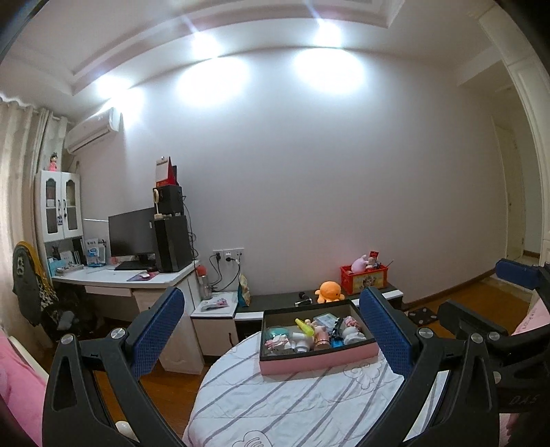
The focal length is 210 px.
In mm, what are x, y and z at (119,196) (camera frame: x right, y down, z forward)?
(-1405, -284, 1605)

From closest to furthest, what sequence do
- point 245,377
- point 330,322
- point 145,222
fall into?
point 245,377
point 330,322
point 145,222

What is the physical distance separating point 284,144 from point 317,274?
3.376 ft

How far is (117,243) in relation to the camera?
4.789 ft

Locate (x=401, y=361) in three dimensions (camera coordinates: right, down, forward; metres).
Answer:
(0.054, 0.056, 0.061)

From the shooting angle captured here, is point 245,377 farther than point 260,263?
No

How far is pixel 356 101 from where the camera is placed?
148.9 centimetres

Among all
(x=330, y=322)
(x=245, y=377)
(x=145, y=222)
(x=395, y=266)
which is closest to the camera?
(x=245, y=377)

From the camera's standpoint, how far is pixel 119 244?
57.41 inches

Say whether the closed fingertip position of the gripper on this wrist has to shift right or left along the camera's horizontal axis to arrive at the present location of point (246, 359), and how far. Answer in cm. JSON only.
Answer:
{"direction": "left", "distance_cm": 5.7}

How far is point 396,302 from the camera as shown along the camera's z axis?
1219mm

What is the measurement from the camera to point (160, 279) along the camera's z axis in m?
1.134

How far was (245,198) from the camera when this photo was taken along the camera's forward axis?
1.569 metres

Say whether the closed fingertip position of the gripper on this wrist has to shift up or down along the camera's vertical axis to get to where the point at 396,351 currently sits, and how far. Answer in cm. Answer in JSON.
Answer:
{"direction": "down", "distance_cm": 1.8}

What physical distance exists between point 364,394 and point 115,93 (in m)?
2.863

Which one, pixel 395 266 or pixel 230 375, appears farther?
pixel 395 266

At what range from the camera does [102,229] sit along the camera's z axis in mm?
1648

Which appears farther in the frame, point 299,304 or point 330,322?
point 299,304

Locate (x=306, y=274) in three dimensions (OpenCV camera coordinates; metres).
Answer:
(0.280, 0.369, 1.601)

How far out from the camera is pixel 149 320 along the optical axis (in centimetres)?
7.8

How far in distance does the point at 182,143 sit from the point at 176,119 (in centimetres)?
24.8

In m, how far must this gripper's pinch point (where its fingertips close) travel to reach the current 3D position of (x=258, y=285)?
1.549

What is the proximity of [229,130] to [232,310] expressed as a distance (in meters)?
1.337

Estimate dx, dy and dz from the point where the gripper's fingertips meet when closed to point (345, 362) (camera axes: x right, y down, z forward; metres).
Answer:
(0.173, 0.276, 0.260)

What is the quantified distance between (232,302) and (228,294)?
0.143m

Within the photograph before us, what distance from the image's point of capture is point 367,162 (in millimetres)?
1527

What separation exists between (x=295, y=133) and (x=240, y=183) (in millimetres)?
574
